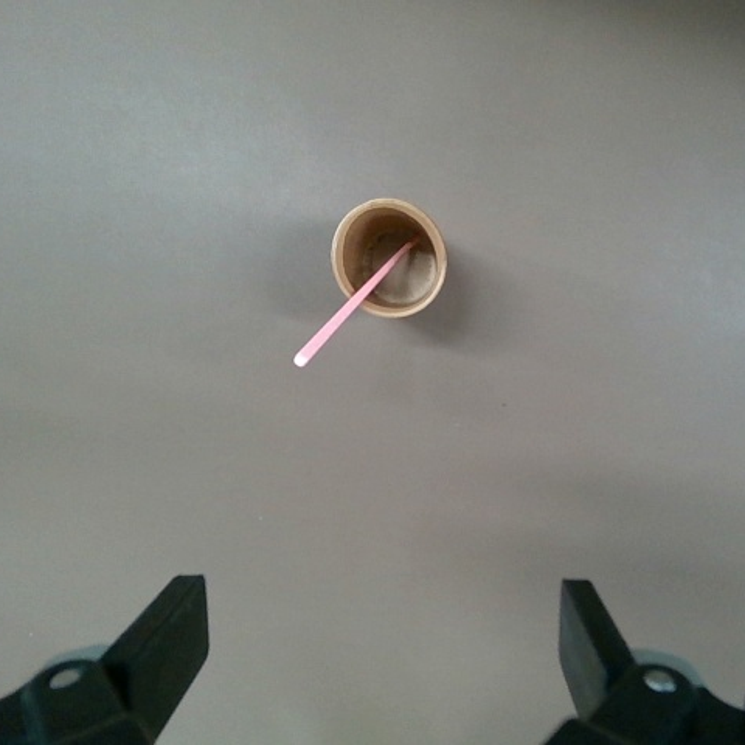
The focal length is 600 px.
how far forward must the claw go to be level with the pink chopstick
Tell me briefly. 21.9 centimetres more.
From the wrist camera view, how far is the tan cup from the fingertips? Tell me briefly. 34.8 centimetres, roughly.
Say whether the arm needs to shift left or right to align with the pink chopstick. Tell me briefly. Left for the pink chopstick.
